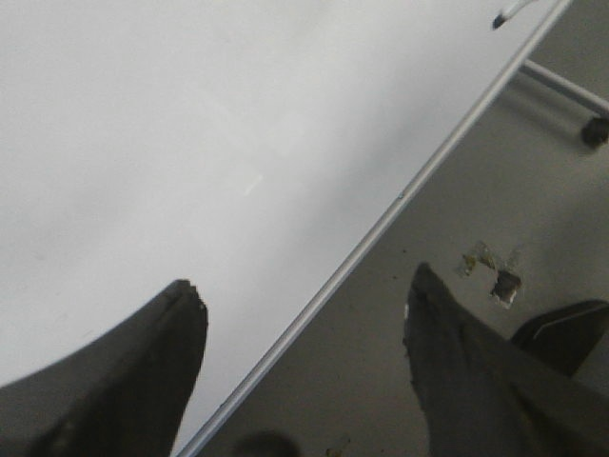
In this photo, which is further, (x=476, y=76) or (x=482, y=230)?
(x=482, y=230)

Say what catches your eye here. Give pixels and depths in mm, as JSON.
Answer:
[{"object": "caster", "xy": [595, 129], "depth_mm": 1150}]

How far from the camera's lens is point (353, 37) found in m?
0.378

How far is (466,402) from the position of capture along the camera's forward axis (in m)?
0.085

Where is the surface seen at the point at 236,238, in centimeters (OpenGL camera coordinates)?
(-5.6, -2.6, -38.2)

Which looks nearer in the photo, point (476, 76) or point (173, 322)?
point (173, 322)

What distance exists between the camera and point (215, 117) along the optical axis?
33.6 cm

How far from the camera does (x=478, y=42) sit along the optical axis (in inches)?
18.04

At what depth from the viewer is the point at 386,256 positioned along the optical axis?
115.3 centimetres

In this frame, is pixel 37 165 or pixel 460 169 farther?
pixel 460 169

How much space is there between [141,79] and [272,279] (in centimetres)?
20.4

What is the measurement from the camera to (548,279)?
3.450 ft

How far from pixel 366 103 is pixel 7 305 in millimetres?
307

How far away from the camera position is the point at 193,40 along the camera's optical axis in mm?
309

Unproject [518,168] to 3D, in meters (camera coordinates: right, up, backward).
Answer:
(0.526, 0.095, -1.160)

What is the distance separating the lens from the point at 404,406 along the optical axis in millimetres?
1031

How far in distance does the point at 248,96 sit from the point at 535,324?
0.890 meters

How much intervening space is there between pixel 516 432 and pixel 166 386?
6.4cm
